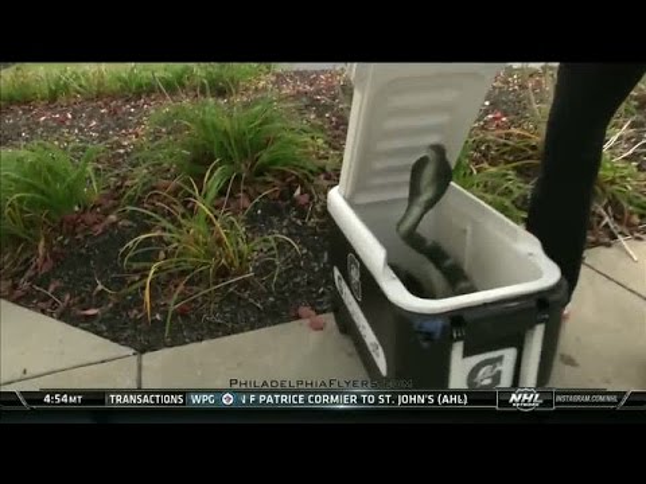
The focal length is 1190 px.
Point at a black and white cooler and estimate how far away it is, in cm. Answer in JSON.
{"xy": [456, 222], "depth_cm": 300.1}
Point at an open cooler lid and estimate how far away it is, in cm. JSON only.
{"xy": [407, 121], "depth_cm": 289.3}
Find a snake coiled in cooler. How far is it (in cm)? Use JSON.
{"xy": [417, 209], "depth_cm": 297.1}
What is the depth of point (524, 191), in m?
2.851
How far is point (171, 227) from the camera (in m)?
2.754
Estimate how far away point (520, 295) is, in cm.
273.9
